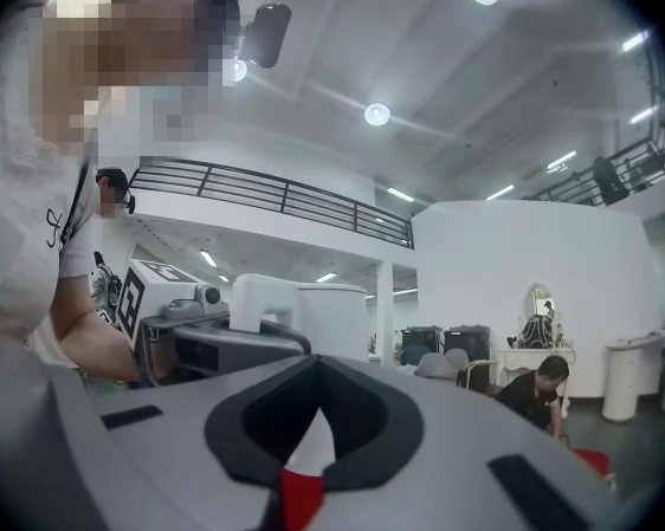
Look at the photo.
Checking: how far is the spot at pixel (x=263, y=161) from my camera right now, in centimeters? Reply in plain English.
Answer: Seen from the camera, the spot at pixel (x=263, y=161) lies at a depth of 318.2 centimeters.
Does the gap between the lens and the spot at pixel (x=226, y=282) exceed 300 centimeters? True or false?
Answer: True
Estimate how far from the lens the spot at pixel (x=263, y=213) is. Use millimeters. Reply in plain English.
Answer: Seen from the camera, the spot at pixel (x=263, y=213) lies at a depth of 2783 millimeters.
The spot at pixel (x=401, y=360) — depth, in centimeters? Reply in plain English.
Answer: The range from the camera to the spot at pixel (x=401, y=360) is 218.0 centimeters.
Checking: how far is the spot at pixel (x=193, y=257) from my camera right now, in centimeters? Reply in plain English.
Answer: The spot at pixel (x=193, y=257) lies at roughly 402.6 centimeters from the camera.
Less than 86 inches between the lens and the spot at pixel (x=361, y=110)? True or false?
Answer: False
